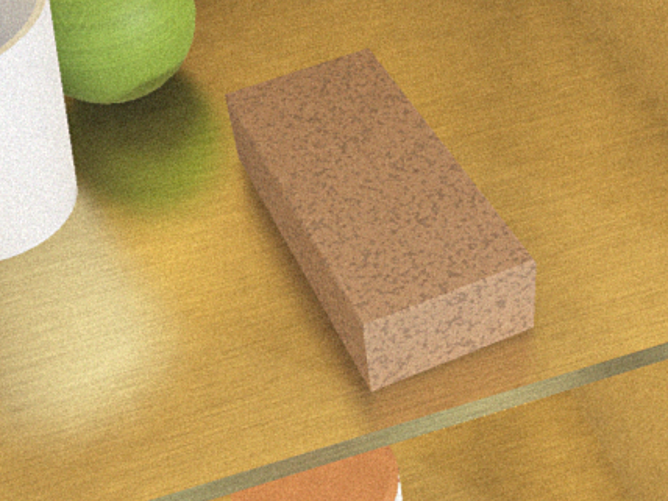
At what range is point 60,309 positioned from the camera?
375 mm

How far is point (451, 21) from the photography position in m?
0.470

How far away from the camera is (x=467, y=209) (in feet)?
1.128

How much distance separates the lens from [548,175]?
396 millimetres

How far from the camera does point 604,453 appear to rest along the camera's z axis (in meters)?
0.583

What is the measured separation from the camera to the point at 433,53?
455 mm

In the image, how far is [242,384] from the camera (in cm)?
34.4

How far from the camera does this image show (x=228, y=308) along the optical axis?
367mm

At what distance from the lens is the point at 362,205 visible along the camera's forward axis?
350mm
